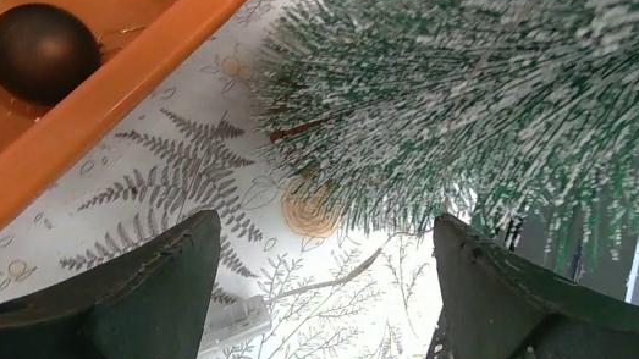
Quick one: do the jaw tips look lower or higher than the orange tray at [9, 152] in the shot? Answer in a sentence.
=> In the shot, the jaw tips appear lower than the orange tray at [9, 152].
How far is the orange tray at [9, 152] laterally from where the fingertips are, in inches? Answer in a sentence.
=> The TCP must translate sideways to align with the orange tray at [9, 152], by 3.9in left.
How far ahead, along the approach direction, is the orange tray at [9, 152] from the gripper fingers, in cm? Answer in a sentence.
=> The orange tray at [9, 152] lies ahead of the gripper tips, along the gripper axis, by 1.6cm.
